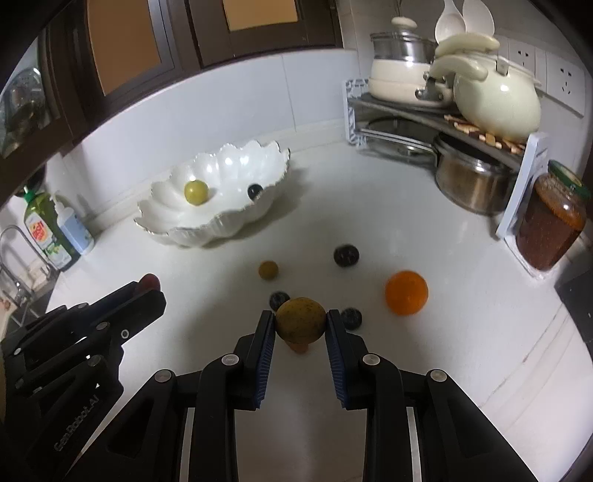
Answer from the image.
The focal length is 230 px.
Q1. Checking: how far is point x=276, y=284 from my camera right now?
A1. 261 millimeters

Q2. Depth to point x=375, y=320, please.
A2. 211 millimeters

Q3. In this picture, how far from the camera is point x=460, y=362?
A3. 161 millimeters

Q4. Can you measure point x=276, y=284 to point x=375, y=320?
A4. 118 millimeters

Q5. depth from camera for point x=156, y=128
A5. 373 millimeters

Q6. Is the separation between point x=294, y=167 and the camera under 1000 millimeters? Write 1 for yes and 0 for no.
A6. 1

